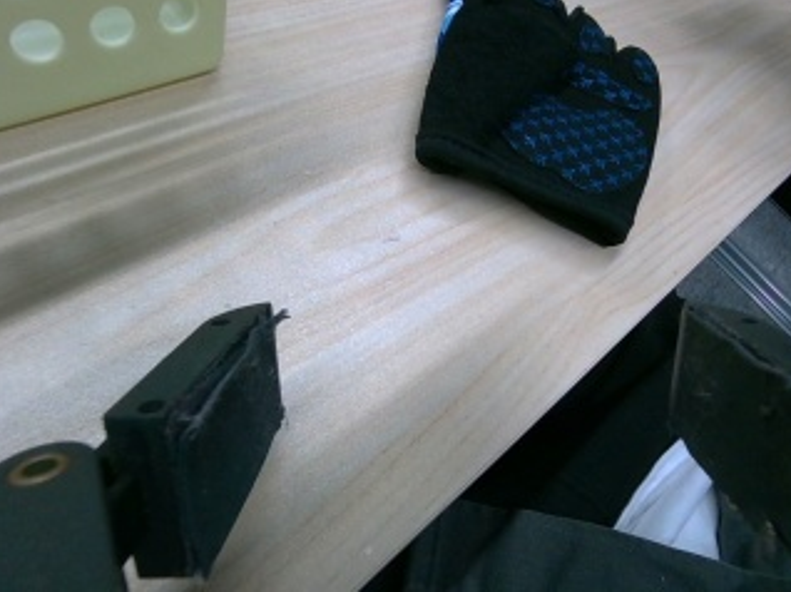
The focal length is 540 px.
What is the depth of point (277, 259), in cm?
12.8
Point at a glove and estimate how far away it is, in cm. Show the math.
Location: (538, 113)
Edges: (435, 57), (651, 153)
Size in pixels = √((651 - 435)² + (153 - 57)²) = 236 px
True size ≈ 7.7 cm
Depth = focal length × true size / size in pixels = 540 × 7.7 / 236 = 17.6 cm
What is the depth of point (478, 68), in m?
0.17
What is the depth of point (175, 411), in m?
0.06
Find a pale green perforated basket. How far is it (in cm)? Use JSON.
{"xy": [18, 58], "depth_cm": 10.7}
